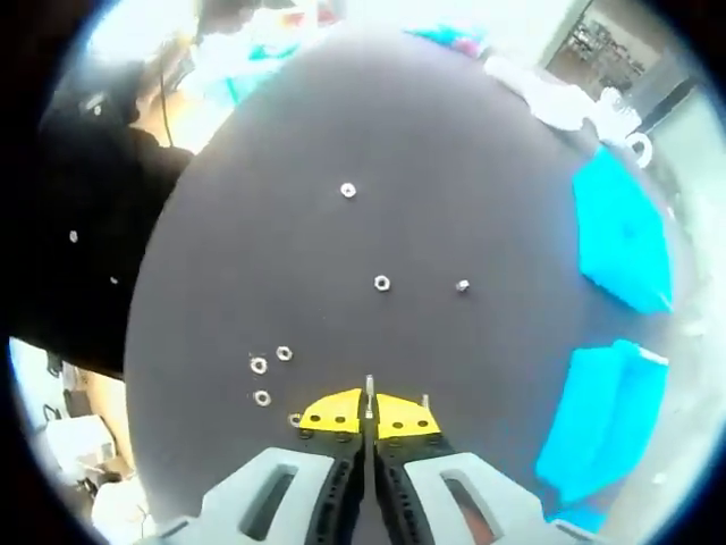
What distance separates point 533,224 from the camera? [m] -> 0.16m
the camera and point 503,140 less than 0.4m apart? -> yes
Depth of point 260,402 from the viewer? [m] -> 0.12m
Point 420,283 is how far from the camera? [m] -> 0.14m
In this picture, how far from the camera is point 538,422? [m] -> 0.13m
